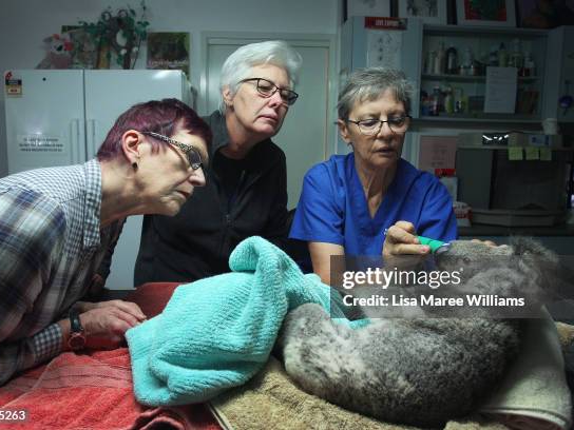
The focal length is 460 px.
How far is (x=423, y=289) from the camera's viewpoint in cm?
66

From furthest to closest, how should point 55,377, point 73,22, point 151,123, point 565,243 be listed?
point 73,22 → point 565,243 → point 151,123 → point 55,377

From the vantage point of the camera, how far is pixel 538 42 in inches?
134

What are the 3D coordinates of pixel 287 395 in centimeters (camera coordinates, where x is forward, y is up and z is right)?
(57, -23, 0)

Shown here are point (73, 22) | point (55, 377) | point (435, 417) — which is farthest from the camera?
point (73, 22)

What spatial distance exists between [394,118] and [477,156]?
197 cm

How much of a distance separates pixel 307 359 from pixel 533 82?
3579mm

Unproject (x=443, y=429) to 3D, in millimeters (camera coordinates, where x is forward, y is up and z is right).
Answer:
(556, -258, 188)

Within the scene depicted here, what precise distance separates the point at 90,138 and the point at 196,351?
2616mm

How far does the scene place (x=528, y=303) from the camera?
0.58 metres

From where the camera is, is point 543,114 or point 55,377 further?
point 543,114

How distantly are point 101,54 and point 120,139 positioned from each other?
2.73m

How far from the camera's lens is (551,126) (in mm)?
3100

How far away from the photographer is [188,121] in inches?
38.6

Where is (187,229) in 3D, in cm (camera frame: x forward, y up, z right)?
(146, -5, -32)

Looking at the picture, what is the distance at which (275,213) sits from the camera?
5.16ft

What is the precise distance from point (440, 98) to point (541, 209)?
3.62ft

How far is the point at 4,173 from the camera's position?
11.2 feet

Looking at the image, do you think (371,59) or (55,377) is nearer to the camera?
(55,377)

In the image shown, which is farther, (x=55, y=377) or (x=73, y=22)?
(x=73, y=22)

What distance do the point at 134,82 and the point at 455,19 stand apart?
2.30 meters

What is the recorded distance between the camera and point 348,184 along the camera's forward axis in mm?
1314

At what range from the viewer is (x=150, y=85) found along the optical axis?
2820 millimetres
